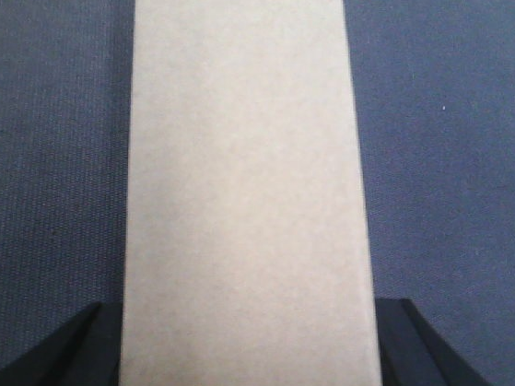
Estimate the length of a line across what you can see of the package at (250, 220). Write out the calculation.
Actual span ≈ 4.7 cm
Endpoints: (127, 220), (366, 220)
Apparent span = 366 − 127 = 239 px
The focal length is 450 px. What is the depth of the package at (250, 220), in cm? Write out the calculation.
Depth = focal length × actual span ÷ apparent span = 450 × 4.7 ÷ 239 = 8.8 cm
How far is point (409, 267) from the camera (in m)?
0.301
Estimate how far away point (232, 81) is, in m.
0.098
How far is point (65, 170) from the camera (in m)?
0.248
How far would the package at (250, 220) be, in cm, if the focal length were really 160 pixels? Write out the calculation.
Depth = focal length × actual span ÷ apparent span = 160 × 4.7 ÷ 239 = 3.1 cm
